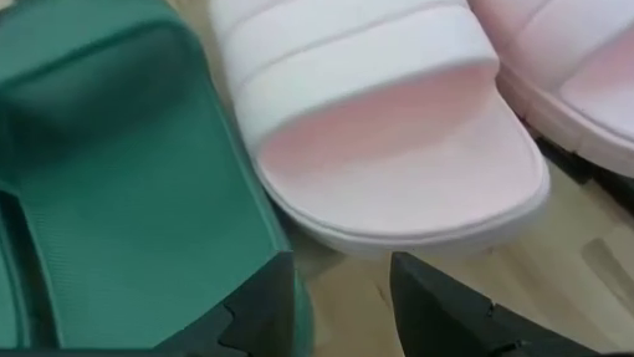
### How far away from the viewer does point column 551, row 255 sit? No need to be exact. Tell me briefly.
Looks like 286 mm.

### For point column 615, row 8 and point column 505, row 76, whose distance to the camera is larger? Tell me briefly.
point column 505, row 76

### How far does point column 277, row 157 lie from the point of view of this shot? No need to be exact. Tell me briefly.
140 mm.

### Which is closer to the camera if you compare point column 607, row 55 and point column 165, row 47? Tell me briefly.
point column 607, row 55

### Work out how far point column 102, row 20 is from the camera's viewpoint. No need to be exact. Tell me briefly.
About 151 mm.

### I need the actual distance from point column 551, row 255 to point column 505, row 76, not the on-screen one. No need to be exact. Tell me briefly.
roughly 189 mm

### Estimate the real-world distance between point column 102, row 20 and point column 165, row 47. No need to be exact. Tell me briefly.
Roughly 24 mm.

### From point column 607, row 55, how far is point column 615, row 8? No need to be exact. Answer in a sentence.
I get 14 mm.

